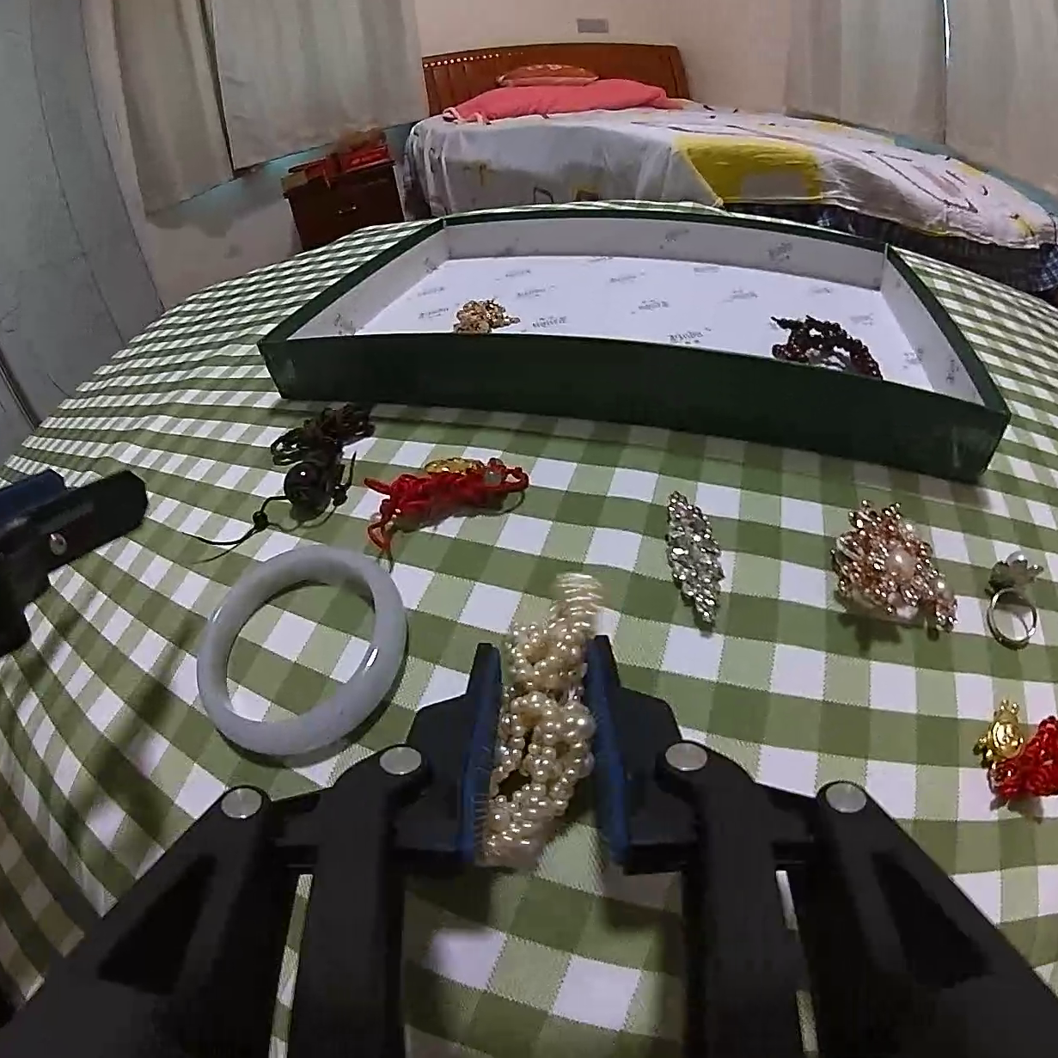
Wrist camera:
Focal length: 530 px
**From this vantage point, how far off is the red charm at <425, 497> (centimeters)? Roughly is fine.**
17 centimeters

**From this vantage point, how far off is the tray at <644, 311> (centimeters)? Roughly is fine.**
27 centimeters

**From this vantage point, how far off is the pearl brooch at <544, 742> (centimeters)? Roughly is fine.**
10 centimeters

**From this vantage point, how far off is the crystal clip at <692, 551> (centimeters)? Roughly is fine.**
15 centimeters

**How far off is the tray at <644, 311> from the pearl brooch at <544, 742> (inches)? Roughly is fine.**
9 inches

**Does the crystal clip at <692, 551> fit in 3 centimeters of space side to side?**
yes

